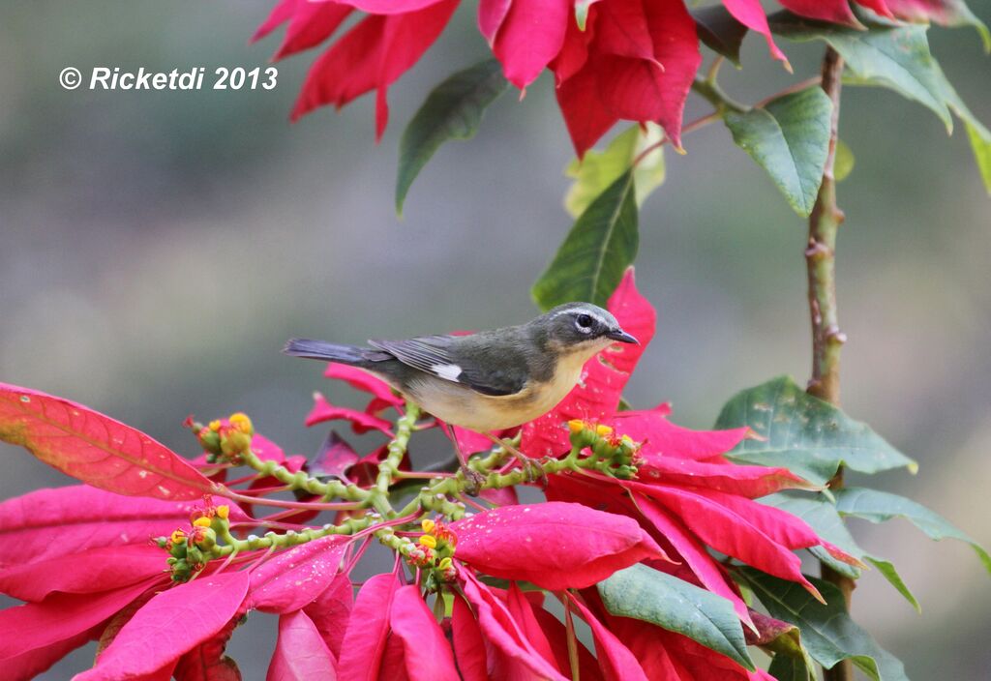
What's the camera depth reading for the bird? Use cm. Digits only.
69.9

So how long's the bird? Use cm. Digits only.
13.9

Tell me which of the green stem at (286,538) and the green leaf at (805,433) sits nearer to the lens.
green stem

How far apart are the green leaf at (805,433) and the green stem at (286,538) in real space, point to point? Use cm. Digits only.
21.0

